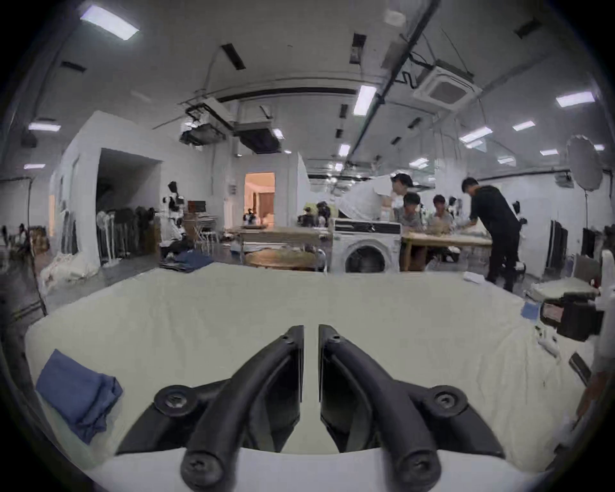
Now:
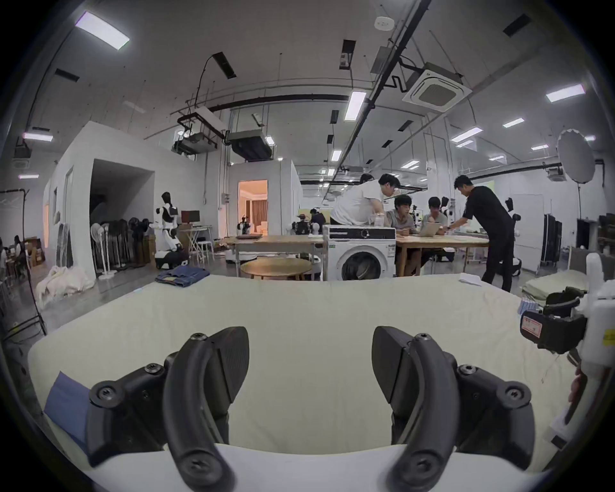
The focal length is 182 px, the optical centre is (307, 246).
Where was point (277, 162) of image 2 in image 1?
[285, 155]
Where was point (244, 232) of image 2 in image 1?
[250, 223]
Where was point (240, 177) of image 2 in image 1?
[247, 169]
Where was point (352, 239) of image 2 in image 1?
[357, 232]
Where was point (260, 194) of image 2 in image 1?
[267, 187]
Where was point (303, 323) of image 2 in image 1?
[303, 312]
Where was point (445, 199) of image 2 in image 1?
[452, 199]
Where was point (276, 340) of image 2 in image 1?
[276, 328]
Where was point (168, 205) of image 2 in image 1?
[175, 194]
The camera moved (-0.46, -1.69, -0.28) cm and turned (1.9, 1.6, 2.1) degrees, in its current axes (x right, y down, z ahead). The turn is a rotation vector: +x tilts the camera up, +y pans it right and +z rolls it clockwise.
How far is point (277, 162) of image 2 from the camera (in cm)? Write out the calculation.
Match in image 1: (285, 155)
Lens distortion: too large to triangulate
Depth ≈ 587.2 cm
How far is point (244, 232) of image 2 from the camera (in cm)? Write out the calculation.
Match in image 1: (250, 223)
Lens distortion: small
Without the rotation = (250, 223) rotated by (-1.9, -1.6, -2.1) degrees = (244, 231)
Parallax in y = 231 − 232 = -1 px, too small to triangulate
Depth ≈ 345.6 cm
